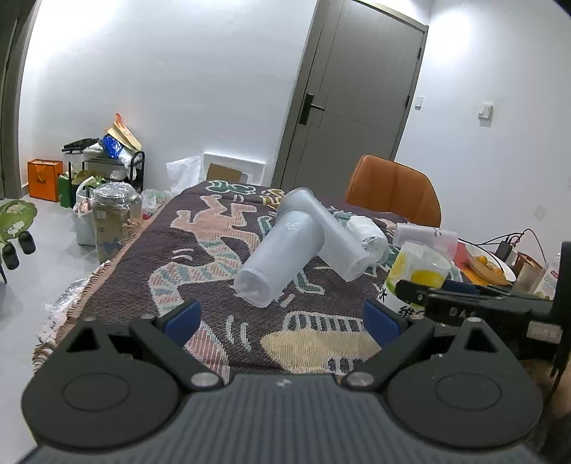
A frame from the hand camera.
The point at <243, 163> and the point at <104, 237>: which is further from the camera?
point at <243, 163>
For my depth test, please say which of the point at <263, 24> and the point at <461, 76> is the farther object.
point at <263, 24>
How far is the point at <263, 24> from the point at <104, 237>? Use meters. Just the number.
1.69
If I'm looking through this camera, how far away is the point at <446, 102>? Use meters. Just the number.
1.26
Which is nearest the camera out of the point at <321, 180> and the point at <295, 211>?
point at <295, 211>
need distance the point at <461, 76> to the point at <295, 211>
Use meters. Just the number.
1.57
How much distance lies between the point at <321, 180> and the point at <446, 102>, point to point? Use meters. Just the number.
1.08
